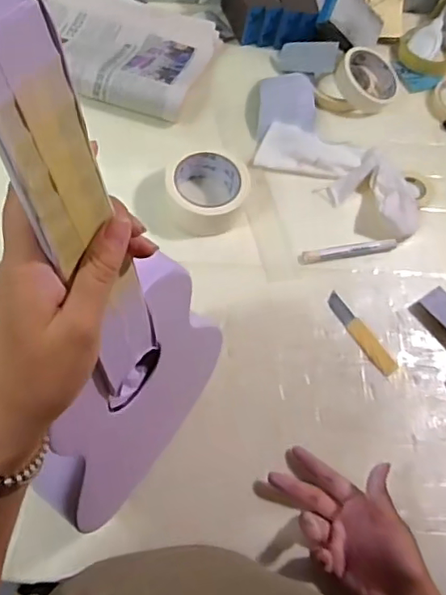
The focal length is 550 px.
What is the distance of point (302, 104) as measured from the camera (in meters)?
0.734

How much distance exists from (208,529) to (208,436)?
81 mm

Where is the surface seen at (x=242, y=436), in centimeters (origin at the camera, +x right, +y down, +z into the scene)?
(1.2, 13.3, 60.1)

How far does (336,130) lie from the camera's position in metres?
0.814

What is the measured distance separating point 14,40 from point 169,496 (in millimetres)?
483

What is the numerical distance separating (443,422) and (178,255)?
1.055 feet

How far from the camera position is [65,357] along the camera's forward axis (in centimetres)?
25.1

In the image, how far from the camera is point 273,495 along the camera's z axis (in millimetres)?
583

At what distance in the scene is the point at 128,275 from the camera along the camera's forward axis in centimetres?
31.2

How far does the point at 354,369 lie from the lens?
642mm

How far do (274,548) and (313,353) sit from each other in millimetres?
193

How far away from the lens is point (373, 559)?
0.536 meters

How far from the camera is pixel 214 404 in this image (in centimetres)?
60.6

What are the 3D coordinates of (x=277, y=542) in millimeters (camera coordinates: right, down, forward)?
(41, 216, 569)

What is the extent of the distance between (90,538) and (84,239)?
37.8cm

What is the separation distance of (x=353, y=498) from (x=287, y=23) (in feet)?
1.970

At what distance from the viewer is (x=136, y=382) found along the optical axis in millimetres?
438

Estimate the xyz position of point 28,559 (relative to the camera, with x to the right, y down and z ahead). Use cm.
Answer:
(-18.5, 23.7, 53.4)
